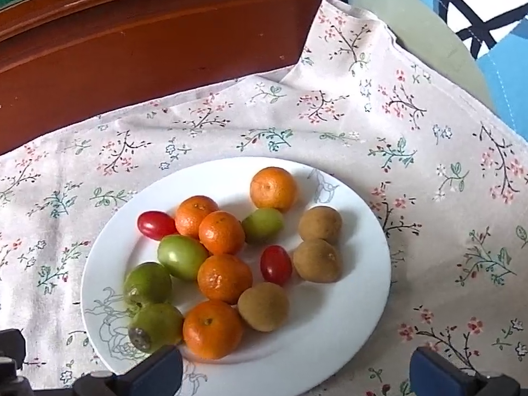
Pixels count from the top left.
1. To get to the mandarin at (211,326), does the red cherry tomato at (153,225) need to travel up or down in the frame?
down
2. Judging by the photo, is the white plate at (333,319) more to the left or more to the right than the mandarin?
right
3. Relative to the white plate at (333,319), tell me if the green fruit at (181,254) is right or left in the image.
left
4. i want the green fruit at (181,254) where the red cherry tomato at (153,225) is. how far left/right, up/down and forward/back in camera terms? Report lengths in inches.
left 1 inch, up 1 inch and forward 1 inch
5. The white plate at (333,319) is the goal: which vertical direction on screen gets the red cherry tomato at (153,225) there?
down
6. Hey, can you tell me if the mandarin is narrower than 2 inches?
yes
